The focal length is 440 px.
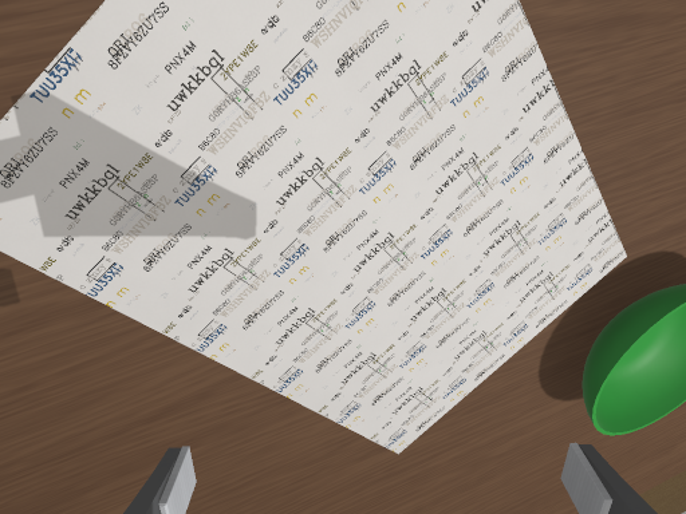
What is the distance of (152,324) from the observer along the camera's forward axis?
197mm

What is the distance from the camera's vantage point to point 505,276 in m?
0.264

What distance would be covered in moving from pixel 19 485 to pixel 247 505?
13.1 centimetres

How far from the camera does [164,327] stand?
200mm

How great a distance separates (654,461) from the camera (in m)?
0.523

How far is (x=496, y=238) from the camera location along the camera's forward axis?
9.65 inches

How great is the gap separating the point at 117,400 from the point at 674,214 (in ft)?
1.153

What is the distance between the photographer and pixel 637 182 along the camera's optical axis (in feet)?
0.863

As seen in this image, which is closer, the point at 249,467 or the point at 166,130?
the point at 166,130

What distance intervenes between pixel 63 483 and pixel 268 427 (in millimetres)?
106

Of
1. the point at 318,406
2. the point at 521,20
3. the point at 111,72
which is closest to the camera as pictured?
the point at 111,72

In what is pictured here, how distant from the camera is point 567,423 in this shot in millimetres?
392

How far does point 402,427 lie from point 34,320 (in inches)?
9.02

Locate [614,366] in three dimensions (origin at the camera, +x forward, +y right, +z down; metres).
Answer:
(0.286, 0.176, 0.071)

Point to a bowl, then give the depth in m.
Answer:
(643, 370), 0.368 m

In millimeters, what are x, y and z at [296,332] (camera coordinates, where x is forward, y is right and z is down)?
(229, -24, 39)

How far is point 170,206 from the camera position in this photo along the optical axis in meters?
0.174

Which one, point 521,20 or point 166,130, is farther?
point 521,20
